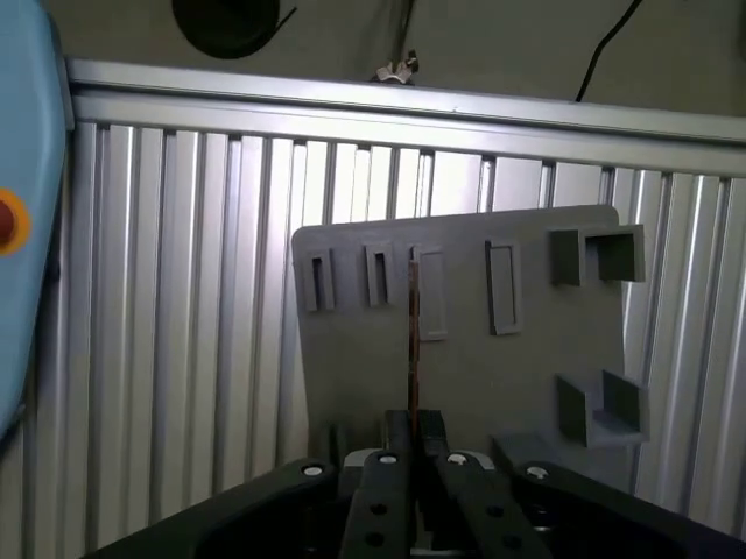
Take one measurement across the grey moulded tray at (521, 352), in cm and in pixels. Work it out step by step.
Real size ≈ 20.4 cm
Opposite edges: (303, 353), (621, 345)
Apparent size = √((621 - 303)² + (353 - 345)²) = 318 px
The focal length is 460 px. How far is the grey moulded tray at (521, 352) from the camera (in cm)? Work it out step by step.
Depth = focal length × real size / apparent size = 460 × 20.4 / 318 = 29.5 cm
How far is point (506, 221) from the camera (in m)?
0.28
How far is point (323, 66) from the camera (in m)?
1.05
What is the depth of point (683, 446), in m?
0.31
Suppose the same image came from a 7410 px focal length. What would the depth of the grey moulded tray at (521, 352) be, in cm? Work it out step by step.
Depth = focal length × real size / apparent size = 7410 × 20.4 / 318 = 475.4 cm
